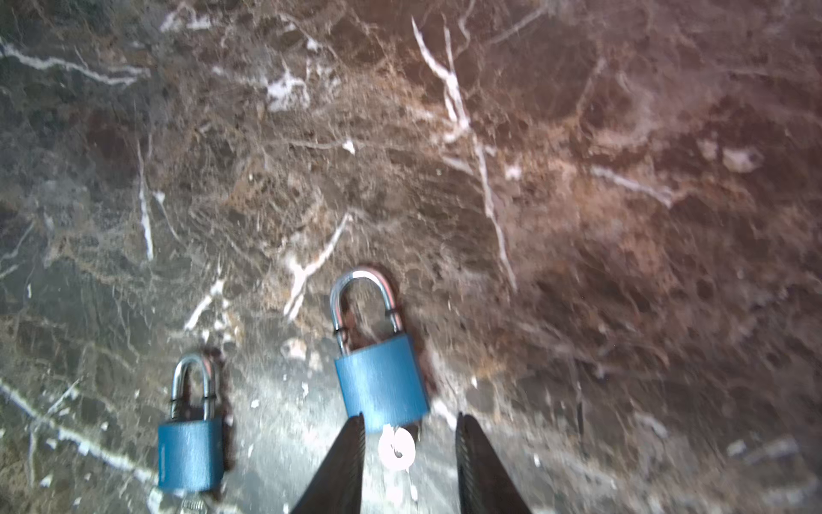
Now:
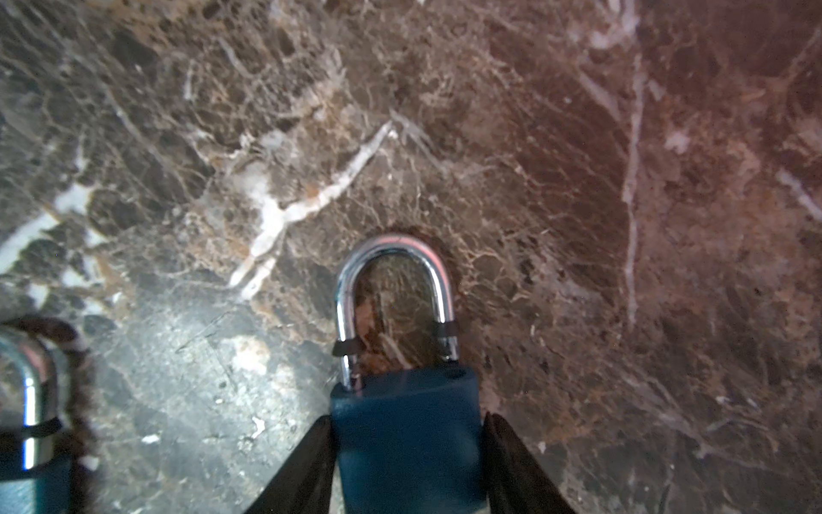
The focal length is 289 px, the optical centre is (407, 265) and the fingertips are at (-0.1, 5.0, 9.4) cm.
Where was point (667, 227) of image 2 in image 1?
[521, 224]
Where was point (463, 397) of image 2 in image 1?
[402, 345]
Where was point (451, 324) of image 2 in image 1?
[394, 310]
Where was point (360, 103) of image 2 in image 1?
[332, 209]
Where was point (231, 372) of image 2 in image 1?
[289, 361]
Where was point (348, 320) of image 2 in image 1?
[339, 318]
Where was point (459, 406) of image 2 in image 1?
[398, 352]
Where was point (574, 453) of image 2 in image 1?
[499, 385]
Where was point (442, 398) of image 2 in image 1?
[388, 348]
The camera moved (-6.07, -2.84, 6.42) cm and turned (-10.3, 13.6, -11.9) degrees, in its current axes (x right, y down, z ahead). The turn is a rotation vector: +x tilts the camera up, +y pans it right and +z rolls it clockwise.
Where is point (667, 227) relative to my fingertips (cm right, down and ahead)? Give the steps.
In image 1: (521, 224)
Lens distortion: small
Corrected for the turn = (521, 224) rotated by (10.3, -13.6, 11.9) degrees = (461, 191)
Parallax in x = 461 - 667 = -206 px
Pixels from centre = 461 - 407 = 54 px
Depth = (focal length · move right - pixels from centre · move ahead) / parallax = (289 · (-6.07) - 54 · 6.42) / (-206) = (-1754.23 - 346.68) / (-206) = -2100.91 / (-206) = 10.2 cm
Right of the camera = (x - centre x) · depth / focal length = (667 - 407) · 10.2 / 289 = 9.2 cm
Down from the camera = (y - centre y) · depth / focal length = (227 - 265) · 10.2 / 289 = -1.3 cm
Offset = (right, down, depth) - fingertips = (9.2, -1.3, 10.2) - (-0.1, 5.0, 9.4) = (9.3, -6.3, 0.8) cm
If I closed now, would that point be between the fingertips? no
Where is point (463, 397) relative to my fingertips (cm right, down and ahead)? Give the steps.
In image 1: (402, 345)
Lens distortion: small
Corrected for the turn = (402, 345) rotated by (10.3, -13.6, 11.9) degrees = (322, 283)
Parallax in x = 322 - 463 = -141 px
Pixels from centre = 322 - 407 = -85 px
Depth = (focal length · move right - pixels from centre · move ahead) / parallax = (289 · (-6.07) - (-85) · 6.42) / (-141) = (-1754.23 - (-545.7)) / (-141) = -1208.53 / (-141) = 8.6 cm
Right of the camera ≈ 1.6 cm
Down from the camera ≈ 3.6 cm
Offset = (right, down, depth) - fingertips = (1.6, 3.6, 8.6) - (-0.1, 5.0, 9.4) = (1.7, -1.4, -0.8) cm
If I closed now, would that point be between the fingertips? maybe
